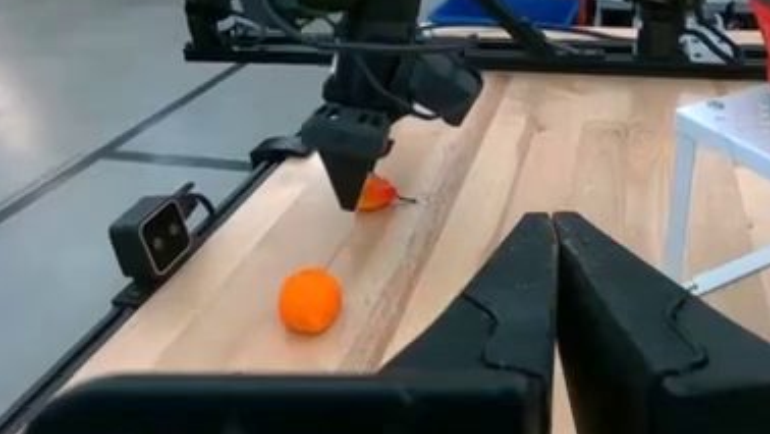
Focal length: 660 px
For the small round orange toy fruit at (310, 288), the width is 40 millimetres.
